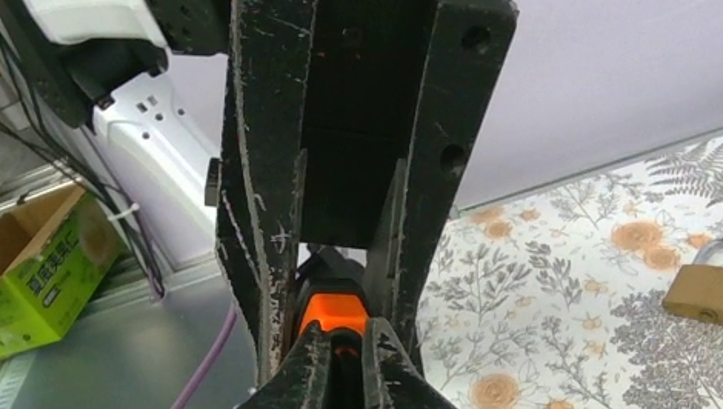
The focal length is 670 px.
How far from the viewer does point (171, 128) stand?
0.507 m

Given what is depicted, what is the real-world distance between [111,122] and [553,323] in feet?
1.313

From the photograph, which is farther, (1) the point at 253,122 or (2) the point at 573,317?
(2) the point at 573,317

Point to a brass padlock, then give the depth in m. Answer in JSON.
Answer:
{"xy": [717, 291], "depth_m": 0.531}

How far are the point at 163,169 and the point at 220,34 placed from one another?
8.86 inches

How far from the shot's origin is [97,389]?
719 millimetres

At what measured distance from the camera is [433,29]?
0.174 metres

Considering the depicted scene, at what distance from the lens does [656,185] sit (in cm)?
69.0

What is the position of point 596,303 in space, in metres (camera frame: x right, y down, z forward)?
(0.207, 0.088, 0.585)

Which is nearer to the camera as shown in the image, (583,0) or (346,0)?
(346,0)

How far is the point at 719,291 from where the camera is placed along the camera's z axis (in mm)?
530

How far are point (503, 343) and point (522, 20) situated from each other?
0.365 m

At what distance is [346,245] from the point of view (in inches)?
9.05

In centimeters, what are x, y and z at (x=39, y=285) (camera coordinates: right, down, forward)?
(-39.1, 9.8, 79.3)

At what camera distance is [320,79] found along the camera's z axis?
19.4 centimetres

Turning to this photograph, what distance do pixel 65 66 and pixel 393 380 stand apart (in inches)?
18.02

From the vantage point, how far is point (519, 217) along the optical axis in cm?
72.4

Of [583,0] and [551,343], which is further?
[583,0]
